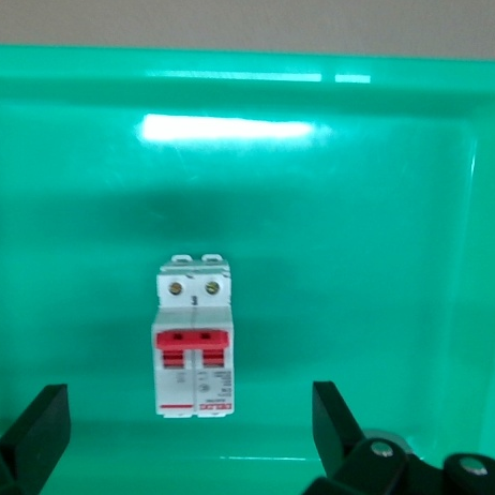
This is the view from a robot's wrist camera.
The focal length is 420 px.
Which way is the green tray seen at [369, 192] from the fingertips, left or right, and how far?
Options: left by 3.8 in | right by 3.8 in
right by 3.8 in
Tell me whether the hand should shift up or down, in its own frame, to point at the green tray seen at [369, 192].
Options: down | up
up
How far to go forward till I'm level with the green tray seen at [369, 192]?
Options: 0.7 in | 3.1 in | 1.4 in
3.1 in
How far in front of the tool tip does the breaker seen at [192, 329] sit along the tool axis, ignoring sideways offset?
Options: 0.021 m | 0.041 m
0.021 m
